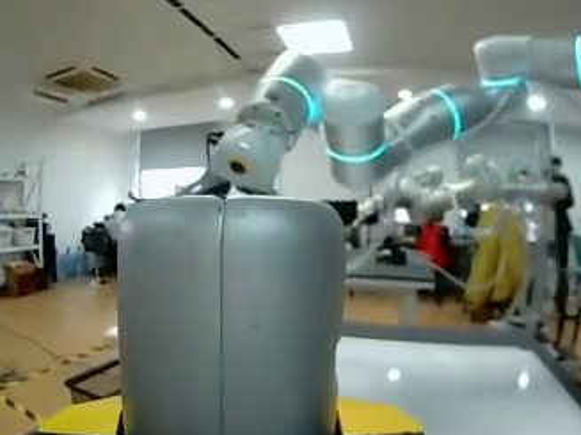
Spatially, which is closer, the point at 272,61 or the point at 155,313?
the point at 155,313

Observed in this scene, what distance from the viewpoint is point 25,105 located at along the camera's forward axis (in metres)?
4.05

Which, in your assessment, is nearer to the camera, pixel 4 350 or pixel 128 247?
pixel 128 247

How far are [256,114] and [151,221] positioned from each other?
45.8 centimetres

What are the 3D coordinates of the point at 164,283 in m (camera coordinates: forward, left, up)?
(0.069, 0.024, -0.013)

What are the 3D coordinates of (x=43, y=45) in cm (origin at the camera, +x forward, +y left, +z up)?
(269.4, 222.4, 167.7)

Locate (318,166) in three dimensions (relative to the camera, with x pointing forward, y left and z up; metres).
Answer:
(5.106, -0.395, 0.700)

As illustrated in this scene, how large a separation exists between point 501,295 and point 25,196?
5714mm

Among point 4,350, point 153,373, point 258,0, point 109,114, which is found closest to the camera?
point 153,373

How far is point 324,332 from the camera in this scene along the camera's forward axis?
0.08 meters

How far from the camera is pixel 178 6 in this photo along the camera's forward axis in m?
2.51

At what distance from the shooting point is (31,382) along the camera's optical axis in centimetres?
166.3

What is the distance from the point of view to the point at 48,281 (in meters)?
4.20

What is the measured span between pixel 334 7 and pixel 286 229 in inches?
123.76

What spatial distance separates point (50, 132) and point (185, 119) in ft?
6.69

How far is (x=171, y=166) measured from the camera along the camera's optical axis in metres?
5.57

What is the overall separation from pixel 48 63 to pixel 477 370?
4.18m

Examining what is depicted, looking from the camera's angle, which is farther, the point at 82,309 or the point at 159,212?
the point at 82,309

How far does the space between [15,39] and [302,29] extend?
8.567ft

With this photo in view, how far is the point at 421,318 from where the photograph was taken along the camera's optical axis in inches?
137.40

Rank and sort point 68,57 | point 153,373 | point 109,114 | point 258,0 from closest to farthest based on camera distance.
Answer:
point 153,373 < point 258,0 < point 68,57 < point 109,114

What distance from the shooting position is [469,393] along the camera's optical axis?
17.66 inches

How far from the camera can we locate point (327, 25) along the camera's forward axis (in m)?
2.94
